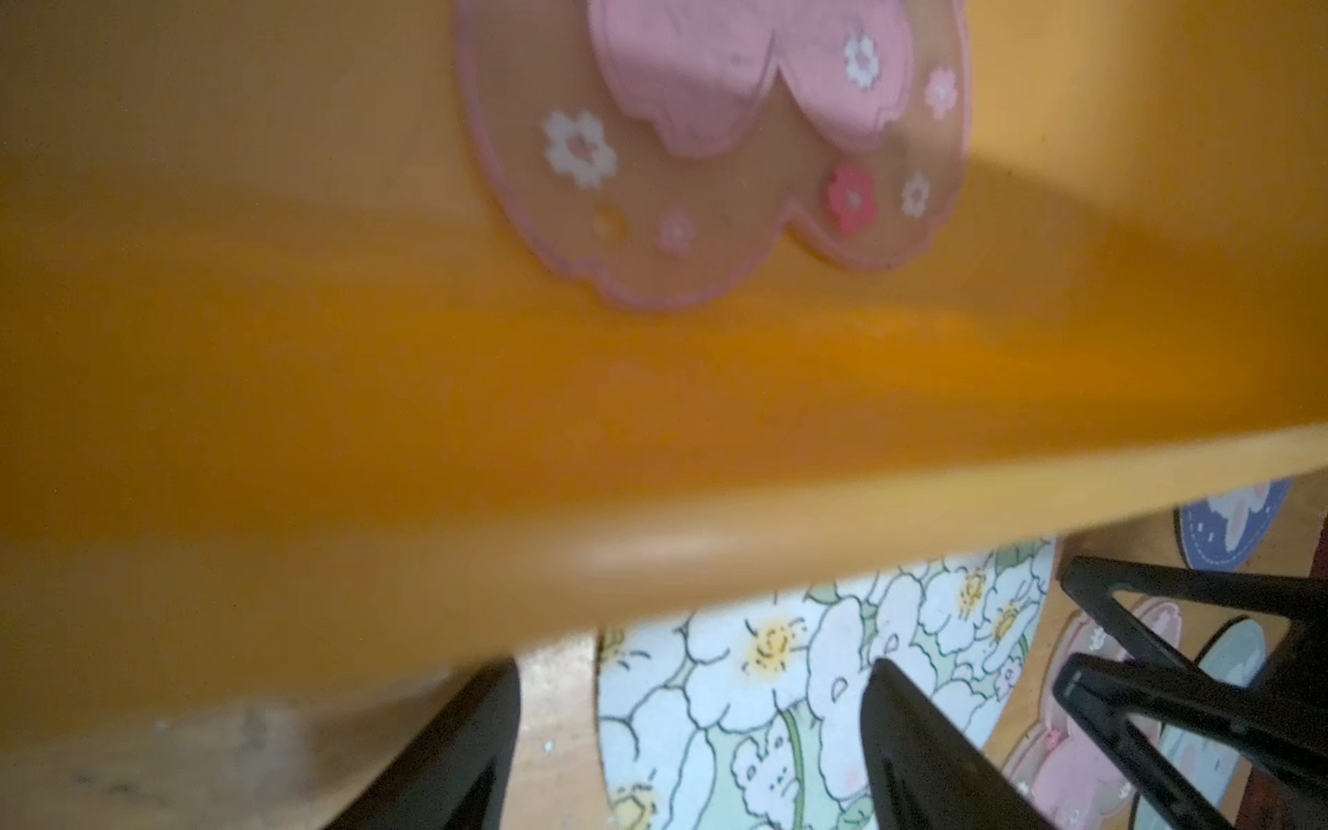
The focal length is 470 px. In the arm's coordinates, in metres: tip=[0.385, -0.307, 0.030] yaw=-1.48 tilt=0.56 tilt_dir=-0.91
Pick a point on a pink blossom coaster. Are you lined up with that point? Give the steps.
Pink blossom coaster: at (675, 128)
Going straight down, the gripper lands at: (645, 642)
Offset right in the picture ≈ 0.004 m
Offset up in the picture ≈ 0.099 m
Picture right, in the arm's axes = (cos(yaw), sin(yaw)) = (cos(-1.48), sin(-1.48)) = (0.091, -0.996)
Picture up, in the arm's axes = (-sin(yaw), cos(yaw)) = (0.996, 0.091)
Move = offset right · picture right + offset up · picture up = 0.004 · (0.091, -0.996) + 0.099 · (0.996, 0.091) = (0.099, 0.005) m
Goal = tip + move = (0.385, -0.307) + (0.099, 0.005) = (0.484, -0.302) m
Length of the move = √(0.099² + 0.005²) = 0.099 m
Lined up (within 0.02 m)? 0.099 ≥ 0.02, so no
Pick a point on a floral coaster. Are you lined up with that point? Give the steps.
Floral coaster: at (730, 689)
Going straight down, the gripper lands at: (645, 642)
Offset right in the picture ≈ 0.023 m
Offset up in the picture ≈ -0.019 m
Picture right, in the arm's axes = (cos(yaw), sin(yaw)) = (cos(-1.48), sin(-1.48)) = (0.091, -0.996)
Picture up, in the arm's axes = (-sin(yaw), cos(yaw)) = (0.996, 0.091)
Move = offset right · picture right + offset up · picture up = 0.023 · (0.091, -0.996) + (-0.019) · (0.996, 0.091) = (-0.017, -0.025) m
Goal = tip + move = (0.385, -0.307) + (-0.017, -0.025) = (0.368, -0.332) m
Length of the move = √((-0.017)² + (-0.025)²) = 0.030 m
Lined up (within 0.02 m)? 0.030 ≥ 0.02, so no
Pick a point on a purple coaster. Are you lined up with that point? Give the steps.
Purple coaster: at (1219, 543)
Going straight down, the gripper lands at: (645, 642)
Offset right in the picture ≈ 0.322 m
Offset up in the picture ≈ -0.040 m, ignoring height (the point only appears above the landing spot because of the viewpoint)
Picture right, in the arm's axes = (cos(yaw), sin(yaw)) = (cos(-1.48), sin(-1.48)) = (0.091, -0.996)
Picture up, in the arm's axes = (-sin(yaw), cos(yaw)) = (0.996, 0.091)
Move = offset right · picture right + offset up · picture up = 0.322 · (0.091, -0.996) + (-0.040) · (0.996, 0.091) = (-0.011, -0.324) m
Goal = tip + move = (0.385, -0.307) + (-0.011, -0.324) = (0.374, -0.631) m
Length of the move = √((-0.011)² + (-0.324)²) = 0.324 m
Lined up (within 0.02 m)? 0.324 ≥ 0.02, so no
